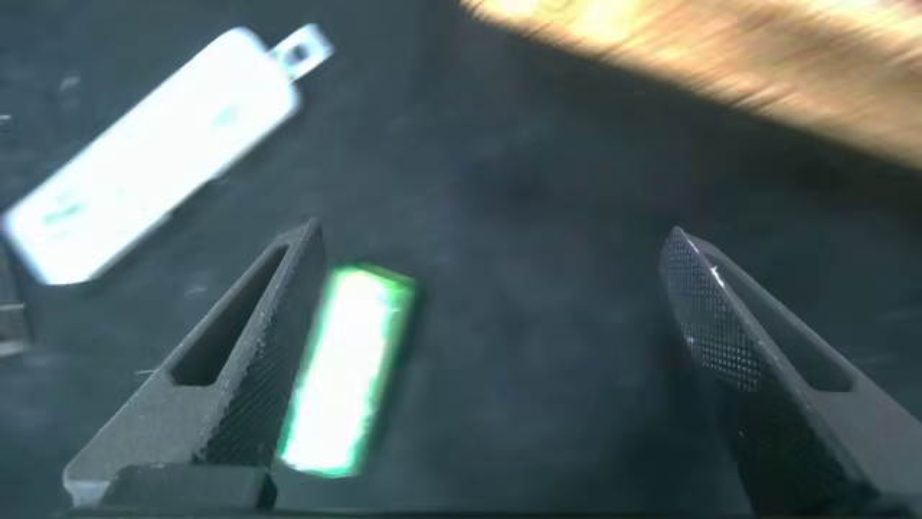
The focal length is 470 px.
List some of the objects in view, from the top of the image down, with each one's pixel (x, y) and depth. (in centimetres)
1. wooden block: [846, 71], 14.1 cm
2. white USB flash drive: [235, 91], 17.8 cm
3. green rectangular block: [362, 320], 17.6 cm
4. gray metal part: [221, 395], 7.0 cm
5. gray metal part: [811, 423], 7.1 cm

